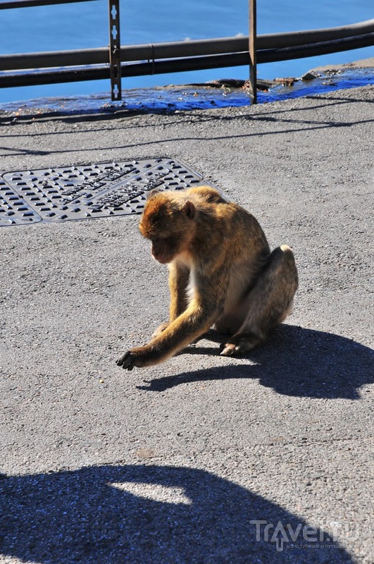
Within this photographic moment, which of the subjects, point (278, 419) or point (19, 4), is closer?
point (278, 419)

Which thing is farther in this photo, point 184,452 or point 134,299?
point 134,299

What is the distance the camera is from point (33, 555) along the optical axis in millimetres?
2994

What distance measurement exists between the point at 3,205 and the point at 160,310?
235cm

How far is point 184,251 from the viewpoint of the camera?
4453 millimetres

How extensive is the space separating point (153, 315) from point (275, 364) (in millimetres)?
969

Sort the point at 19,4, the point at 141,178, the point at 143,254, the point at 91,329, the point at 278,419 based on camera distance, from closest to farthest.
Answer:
the point at 278,419, the point at 91,329, the point at 143,254, the point at 141,178, the point at 19,4

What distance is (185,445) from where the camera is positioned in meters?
3.68

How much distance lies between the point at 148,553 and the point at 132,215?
3906mm

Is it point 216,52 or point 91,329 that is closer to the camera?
point 91,329

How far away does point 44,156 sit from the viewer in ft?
26.0

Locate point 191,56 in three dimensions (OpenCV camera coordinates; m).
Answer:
(0.06, -2.77, 9.72)

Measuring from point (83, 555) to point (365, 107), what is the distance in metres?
7.22

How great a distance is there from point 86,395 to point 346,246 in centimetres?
261

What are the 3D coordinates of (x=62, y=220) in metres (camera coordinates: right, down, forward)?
(-1.03, -0.51, 6.53)

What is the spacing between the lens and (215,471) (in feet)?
11.4

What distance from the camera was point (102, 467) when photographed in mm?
3545

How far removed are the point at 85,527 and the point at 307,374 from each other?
5.41ft

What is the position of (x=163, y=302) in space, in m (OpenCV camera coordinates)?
(-0.16, 0.13, 5.22)

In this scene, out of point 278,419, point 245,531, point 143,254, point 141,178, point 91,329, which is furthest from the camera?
point 141,178

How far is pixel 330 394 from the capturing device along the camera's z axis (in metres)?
4.09

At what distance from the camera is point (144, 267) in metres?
5.73

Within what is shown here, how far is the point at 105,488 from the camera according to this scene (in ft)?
11.1
